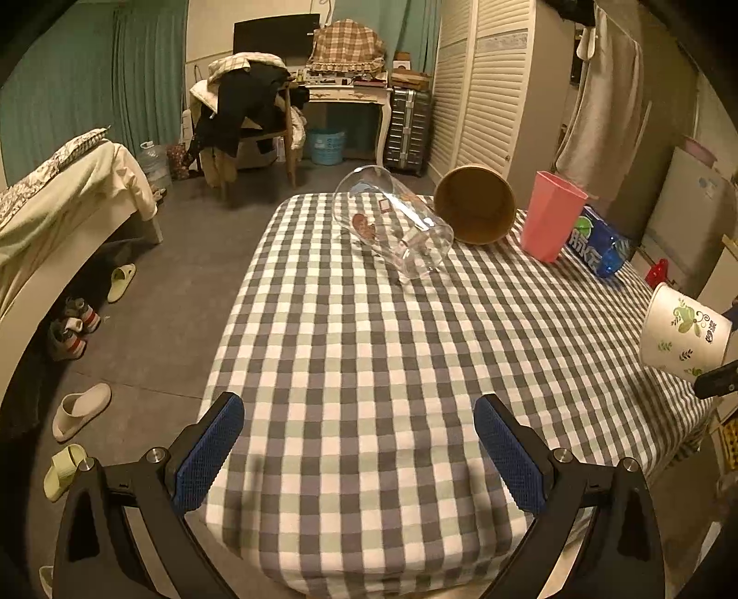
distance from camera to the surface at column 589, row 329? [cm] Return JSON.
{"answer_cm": 19.8}

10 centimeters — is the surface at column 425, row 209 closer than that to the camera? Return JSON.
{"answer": false}

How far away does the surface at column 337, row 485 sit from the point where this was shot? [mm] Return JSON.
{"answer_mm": 115}

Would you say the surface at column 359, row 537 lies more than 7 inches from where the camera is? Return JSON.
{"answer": false}

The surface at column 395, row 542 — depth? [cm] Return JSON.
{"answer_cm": 9.6}

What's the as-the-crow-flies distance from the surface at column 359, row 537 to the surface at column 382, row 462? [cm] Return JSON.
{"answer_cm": 4.0}

